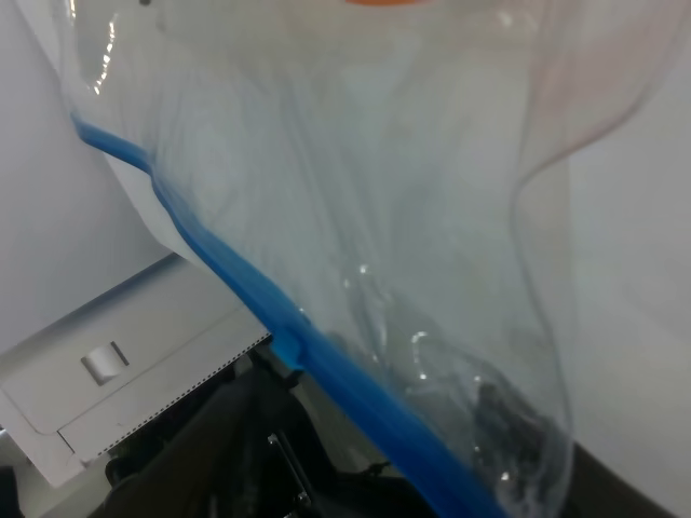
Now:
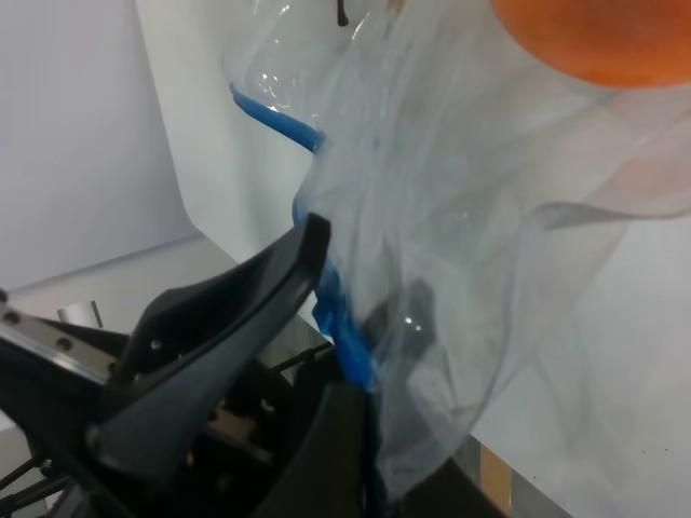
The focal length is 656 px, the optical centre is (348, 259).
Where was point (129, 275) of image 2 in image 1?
[138, 309]
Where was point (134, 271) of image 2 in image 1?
[142, 304]
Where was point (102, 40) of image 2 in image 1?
[19, 87]
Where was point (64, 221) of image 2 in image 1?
[37, 273]
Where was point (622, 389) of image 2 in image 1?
[508, 297]
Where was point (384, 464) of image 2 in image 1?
on the gripper
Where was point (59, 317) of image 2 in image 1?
[86, 366]
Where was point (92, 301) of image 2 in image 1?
[111, 342]
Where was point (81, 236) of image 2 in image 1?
[59, 283]
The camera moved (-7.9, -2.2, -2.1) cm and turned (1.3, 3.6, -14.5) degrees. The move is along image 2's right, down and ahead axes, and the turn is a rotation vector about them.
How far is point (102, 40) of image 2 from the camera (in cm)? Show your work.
Match in image 1: (19, 87)
Lens distortion: small
With the camera's turn undone = (19, 87) rotated by (-1.3, -3.6, 14.5) degrees = (23, 14)
Parallax in x = 23 - 102 = -79 px
Pixels from centre = 23 - 348 = -325 px
Depth = (focal length * move right - pixels from centre * move ahead) / parallax = (656 * (-7.9) - (-325) * (-2.1)) / (-79) = (-5182.4 - 682.5) / (-79) = -5864.9 / (-79) = 74.2 cm
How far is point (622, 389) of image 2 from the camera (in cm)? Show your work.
Match in image 1: (508, 297)
Lens distortion: small
With the camera's turn undone = (508, 297) rotated by (-1.3, -3.6, 14.5) degrees = (449, 345)
Parallax in x = 449 - 622 = -173 px
Pixels from centre = 449 - 348 = 101 px
Depth = (focal length * move right - pixels from centre * move ahead) / parallax = (656 * (-7.9) - 101 * (-2.1)) / (-173) = (-5182.4 - (-212.1)) / (-173) = -4970.3 / (-173) = 28.7 cm
